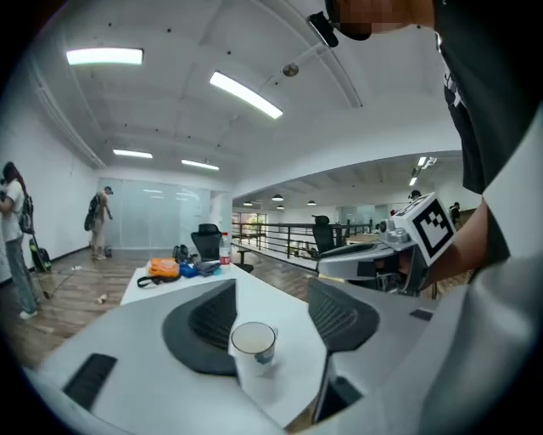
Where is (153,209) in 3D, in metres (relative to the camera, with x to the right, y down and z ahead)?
(-4.113, -0.230, 3.482)

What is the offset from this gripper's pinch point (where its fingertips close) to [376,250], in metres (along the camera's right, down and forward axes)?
(0.133, -0.007, 0.034)

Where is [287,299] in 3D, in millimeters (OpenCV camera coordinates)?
(55, 328, 451)

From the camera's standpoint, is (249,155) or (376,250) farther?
(249,155)

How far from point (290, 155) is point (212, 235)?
8.803 feet

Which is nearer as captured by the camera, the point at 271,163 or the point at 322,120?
the point at 322,120

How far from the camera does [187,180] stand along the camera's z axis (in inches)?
169.42

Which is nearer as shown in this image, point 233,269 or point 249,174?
point 233,269

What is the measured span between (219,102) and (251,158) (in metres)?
2.33

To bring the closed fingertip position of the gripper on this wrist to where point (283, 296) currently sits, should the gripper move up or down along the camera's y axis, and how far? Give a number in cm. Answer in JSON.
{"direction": "down", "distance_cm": 27.6}

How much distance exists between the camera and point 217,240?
1851 millimetres

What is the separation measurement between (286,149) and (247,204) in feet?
9.87

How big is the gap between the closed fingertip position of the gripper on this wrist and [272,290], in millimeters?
490

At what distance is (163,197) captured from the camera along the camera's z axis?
146.29 inches

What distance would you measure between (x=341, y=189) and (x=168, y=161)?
294.78 inches

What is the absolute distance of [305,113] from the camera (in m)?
2.54

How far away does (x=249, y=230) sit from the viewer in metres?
5.36

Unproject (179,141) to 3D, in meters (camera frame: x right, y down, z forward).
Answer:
(-3.062, -2.444, 3.287)

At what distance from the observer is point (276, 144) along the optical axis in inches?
139.52

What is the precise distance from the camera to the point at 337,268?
0.16m

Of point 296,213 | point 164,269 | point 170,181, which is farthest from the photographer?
point 296,213

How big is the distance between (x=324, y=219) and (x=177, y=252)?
3296mm

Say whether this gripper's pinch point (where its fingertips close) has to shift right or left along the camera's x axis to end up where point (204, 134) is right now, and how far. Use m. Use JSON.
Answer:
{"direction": "left", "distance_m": 2.158}

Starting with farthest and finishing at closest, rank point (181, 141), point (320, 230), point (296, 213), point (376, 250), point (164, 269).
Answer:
point (296, 213), point (181, 141), point (320, 230), point (164, 269), point (376, 250)

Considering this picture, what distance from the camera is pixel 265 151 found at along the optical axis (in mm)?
3925

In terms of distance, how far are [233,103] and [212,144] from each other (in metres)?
2.02

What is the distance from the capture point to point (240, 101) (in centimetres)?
229.5
